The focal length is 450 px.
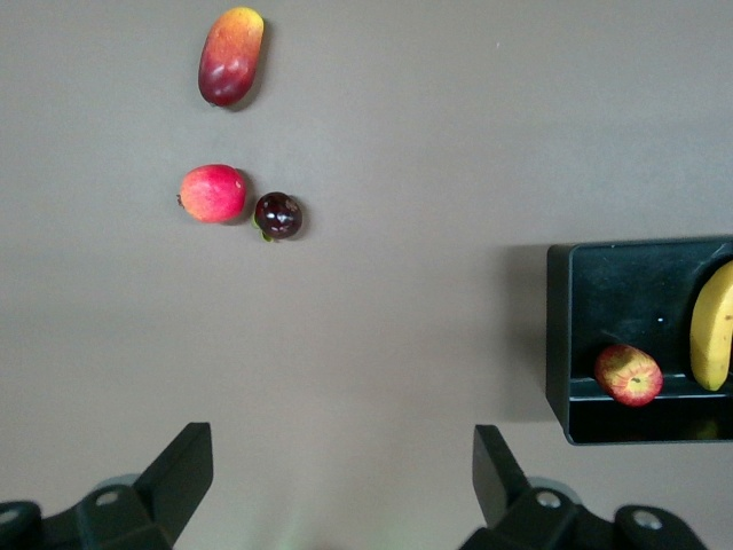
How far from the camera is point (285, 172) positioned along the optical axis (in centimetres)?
59.7

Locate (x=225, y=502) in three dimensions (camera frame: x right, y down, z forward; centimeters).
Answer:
(-22.4, 34.3, 68.0)

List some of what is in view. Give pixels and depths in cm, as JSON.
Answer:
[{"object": "apple", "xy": [628, 374], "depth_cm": 54.2}, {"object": "banana", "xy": [712, 327], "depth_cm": 55.4}]

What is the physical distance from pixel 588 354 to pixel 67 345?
754 mm

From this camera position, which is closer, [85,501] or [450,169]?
[85,501]

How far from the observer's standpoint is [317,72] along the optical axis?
0.574 metres

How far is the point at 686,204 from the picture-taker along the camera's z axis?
57.3 cm

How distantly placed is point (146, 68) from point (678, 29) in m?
0.680

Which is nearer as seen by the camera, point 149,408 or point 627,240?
point 627,240

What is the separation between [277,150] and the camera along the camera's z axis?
593 mm

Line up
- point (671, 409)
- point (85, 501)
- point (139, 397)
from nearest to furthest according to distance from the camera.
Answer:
point (85, 501) < point (671, 409) < point (139, 397)

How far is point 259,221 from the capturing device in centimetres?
56.1

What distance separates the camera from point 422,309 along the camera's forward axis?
24.21 inches

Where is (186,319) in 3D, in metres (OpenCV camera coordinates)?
(-0.265, 0.056, 0.638)

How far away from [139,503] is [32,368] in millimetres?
727

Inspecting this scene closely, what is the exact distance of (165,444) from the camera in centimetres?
67.0

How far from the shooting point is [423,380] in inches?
24.82

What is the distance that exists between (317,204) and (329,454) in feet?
1.197
